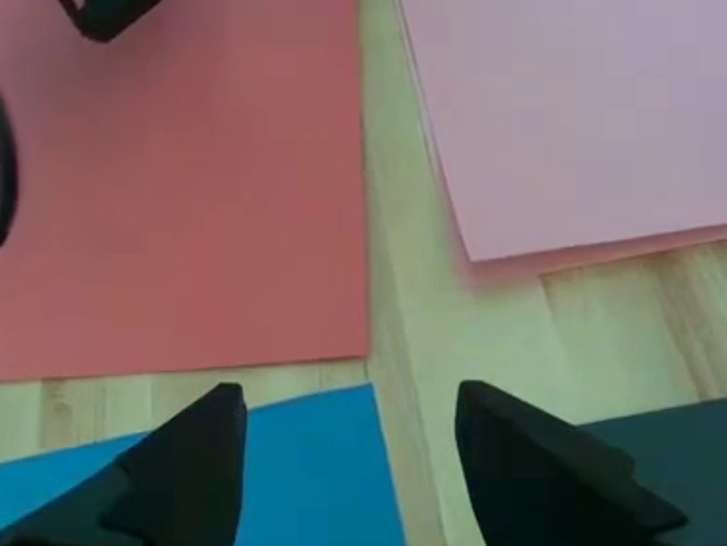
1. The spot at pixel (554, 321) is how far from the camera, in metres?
Approximately 0.194 m
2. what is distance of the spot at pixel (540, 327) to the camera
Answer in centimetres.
Approximately 19.4 cm
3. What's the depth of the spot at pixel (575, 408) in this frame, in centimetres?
Approximately 18.2 cm
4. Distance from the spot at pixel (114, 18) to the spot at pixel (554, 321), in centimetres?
Approximately 19.0 cm
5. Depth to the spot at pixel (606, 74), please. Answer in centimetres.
Approximately 22.9 cm
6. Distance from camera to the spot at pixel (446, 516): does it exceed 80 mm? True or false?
True
